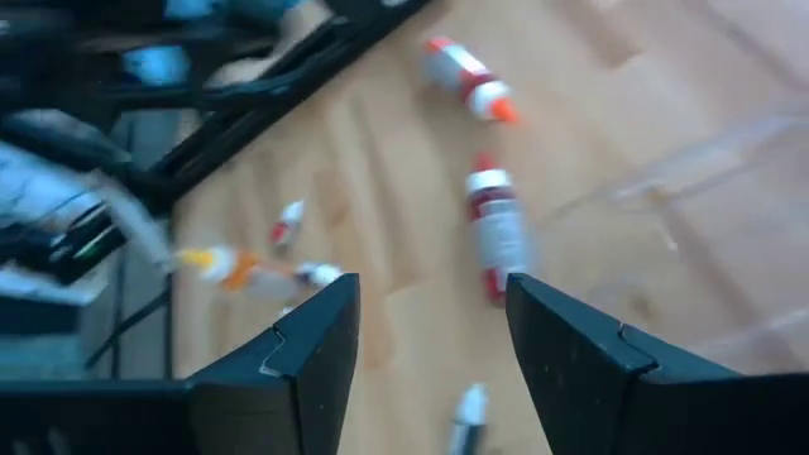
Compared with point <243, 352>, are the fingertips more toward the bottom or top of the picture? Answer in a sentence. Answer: The fingertips are closer to the top edge than point <243, 352>.
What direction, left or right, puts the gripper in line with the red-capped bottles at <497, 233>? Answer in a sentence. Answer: In the photo, the red-capped bottles at <497, 233> are found to the right of the gripper.
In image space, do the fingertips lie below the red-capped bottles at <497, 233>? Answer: Yes.
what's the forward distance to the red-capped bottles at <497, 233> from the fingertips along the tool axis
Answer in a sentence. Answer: Looking down the gripper's axis, the fingertips are behind the red-capped bottles at <497, 233> by 16.0 centimeters.
